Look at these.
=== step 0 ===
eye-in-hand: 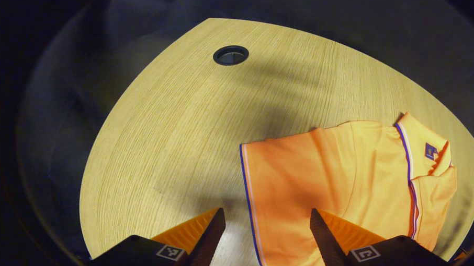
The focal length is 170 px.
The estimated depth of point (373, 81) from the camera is 182 mm.
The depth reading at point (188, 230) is 101 mm.
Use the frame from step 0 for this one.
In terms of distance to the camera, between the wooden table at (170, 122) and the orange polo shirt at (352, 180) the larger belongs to the wooden table.
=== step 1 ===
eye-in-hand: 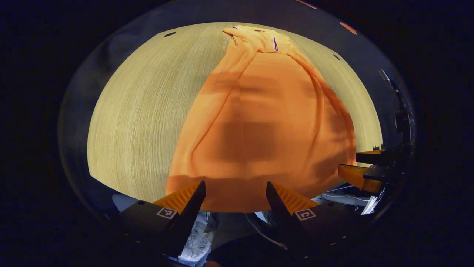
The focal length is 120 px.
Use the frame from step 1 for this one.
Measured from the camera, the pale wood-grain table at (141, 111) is 163 mm away.
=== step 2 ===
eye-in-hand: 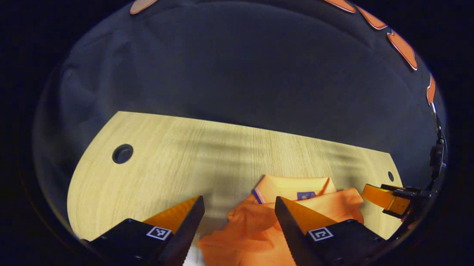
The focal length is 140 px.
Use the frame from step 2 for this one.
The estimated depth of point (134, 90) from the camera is 254 mm.
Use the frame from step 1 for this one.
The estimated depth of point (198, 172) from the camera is 157 mm.
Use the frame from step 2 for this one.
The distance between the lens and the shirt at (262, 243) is 121 mm.
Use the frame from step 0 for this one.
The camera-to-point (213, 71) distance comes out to 220 mm.
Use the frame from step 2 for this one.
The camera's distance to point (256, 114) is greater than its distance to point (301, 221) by 208 mm.
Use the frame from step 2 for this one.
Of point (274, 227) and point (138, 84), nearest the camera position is point (274, 227).
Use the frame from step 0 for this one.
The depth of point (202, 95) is 201 mm.
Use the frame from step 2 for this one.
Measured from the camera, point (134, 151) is 229 mm away.
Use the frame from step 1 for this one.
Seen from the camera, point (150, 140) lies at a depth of 159 mm.
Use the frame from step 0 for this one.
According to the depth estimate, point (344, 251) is 57 mm from the camera.
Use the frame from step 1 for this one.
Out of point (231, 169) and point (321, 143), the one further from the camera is point (321, 143).
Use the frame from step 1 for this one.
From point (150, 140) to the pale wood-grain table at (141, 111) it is 71 mm.
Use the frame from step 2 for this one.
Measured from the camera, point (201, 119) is 328 mm away.
